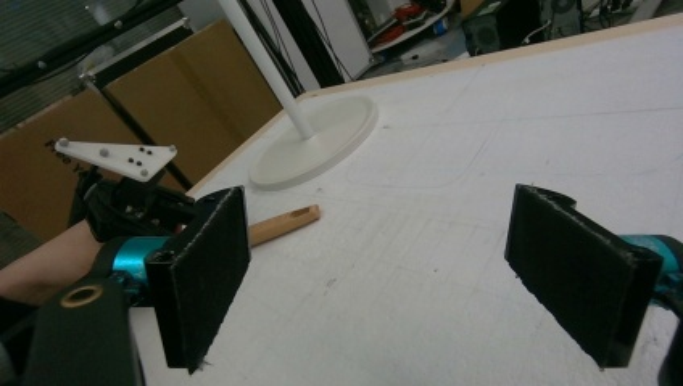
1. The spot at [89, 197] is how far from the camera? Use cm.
32.5 cm from the camera.
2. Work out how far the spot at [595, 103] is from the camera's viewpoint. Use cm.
Close to 28.1 cm.
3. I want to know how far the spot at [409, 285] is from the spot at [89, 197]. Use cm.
Approximately 30.2 cm.
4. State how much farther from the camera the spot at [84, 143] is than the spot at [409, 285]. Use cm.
I'd say 5.9 cm.
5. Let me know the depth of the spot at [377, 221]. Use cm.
Around 30.3 cm.
